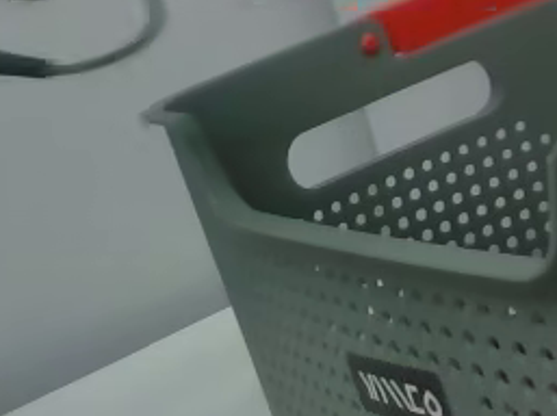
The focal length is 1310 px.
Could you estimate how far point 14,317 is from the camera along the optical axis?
87.6 centimetres

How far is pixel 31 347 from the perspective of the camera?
0.883 meters

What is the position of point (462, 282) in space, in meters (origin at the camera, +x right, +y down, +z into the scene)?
(0.048, 0.020, 0.349)

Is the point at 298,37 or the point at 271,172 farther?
the point at 298,37

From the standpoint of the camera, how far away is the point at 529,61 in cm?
62.3

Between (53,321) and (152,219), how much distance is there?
0.099 m

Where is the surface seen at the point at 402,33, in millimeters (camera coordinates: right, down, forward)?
(55, -79, 605)

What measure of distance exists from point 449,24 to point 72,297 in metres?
0.382

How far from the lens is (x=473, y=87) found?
841 millimetres

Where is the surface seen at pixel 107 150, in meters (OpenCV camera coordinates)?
(-0.116, -0.039, 0.889)

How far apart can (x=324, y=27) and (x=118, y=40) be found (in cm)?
14.8

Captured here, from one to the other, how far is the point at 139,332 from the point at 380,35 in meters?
0.386

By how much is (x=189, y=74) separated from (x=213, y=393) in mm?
246

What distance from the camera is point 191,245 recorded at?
925 millimetres

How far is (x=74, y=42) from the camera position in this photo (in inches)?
34.18

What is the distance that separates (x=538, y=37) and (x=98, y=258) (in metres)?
0.383

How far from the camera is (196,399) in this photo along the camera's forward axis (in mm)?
764

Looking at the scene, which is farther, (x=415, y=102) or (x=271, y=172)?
(x=415, y=102)

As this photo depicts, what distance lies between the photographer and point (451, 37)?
2.008ft

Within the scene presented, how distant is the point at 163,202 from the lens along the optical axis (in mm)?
910
